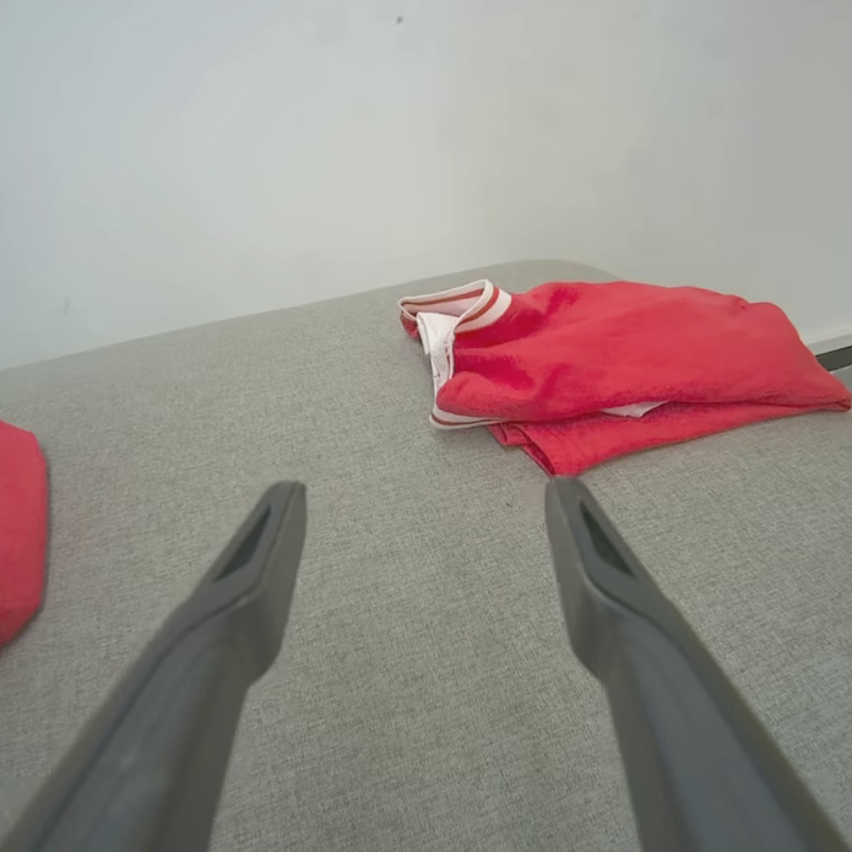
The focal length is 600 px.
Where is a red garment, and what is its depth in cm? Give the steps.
Location: (563, 351)
Endpoints: (437, 376), (838, 380)
Apparent size = √((838 - 437)² + (380 - 376)²) = 401 px
Real size ≈ 20.6 cm
Distance = focal length · real size / apparent size = 600 · 20.6 / 401 = 30.8 cm
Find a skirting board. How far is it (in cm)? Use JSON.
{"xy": [841, 338], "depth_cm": 90.2}
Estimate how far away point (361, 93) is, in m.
0.577
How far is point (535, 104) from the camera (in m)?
0.626
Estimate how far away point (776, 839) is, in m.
0.055
